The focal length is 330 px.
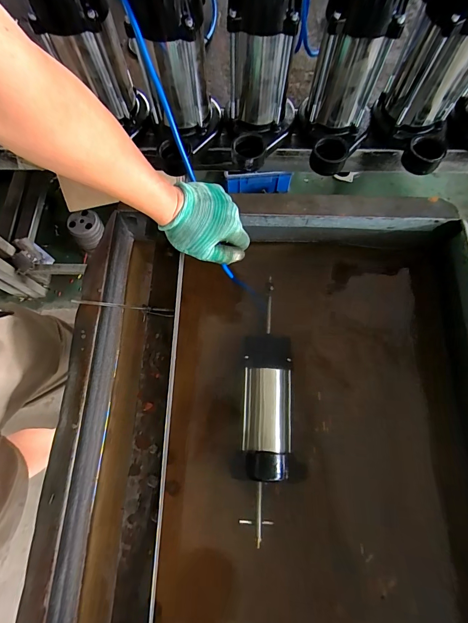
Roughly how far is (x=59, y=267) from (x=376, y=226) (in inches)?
41.07

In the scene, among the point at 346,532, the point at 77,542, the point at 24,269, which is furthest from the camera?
the point at 24,269

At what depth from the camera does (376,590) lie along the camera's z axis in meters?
0.533

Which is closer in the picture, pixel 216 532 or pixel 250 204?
pixel 250 204

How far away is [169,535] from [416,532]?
15.53 inches

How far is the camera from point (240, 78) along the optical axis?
19.44 inches

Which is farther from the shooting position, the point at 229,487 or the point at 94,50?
the point at 229,487

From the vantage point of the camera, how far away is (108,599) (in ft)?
1.697

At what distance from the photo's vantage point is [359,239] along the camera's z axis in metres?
0.587

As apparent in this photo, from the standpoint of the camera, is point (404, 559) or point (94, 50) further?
point (404, 559)

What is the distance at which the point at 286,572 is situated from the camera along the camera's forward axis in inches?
22.21

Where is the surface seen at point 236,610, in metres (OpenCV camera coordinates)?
(0.003, 0.472, 0.542)

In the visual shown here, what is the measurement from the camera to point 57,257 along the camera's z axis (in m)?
1.365

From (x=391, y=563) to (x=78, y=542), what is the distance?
0.469 meters

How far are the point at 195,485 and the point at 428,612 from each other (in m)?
0.381

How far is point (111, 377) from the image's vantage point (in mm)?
528

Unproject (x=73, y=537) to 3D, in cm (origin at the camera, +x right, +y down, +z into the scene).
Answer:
(-20.5, 28.6, 42.7)

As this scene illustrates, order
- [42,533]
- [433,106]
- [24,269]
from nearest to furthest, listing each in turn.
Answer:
[42,533] < [433,106] < [24,269]

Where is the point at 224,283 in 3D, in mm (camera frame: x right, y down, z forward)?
(-22, -62, 676)

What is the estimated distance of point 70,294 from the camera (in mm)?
1317

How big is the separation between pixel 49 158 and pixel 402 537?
699 mm

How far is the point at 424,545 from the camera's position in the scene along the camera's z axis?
521 mm
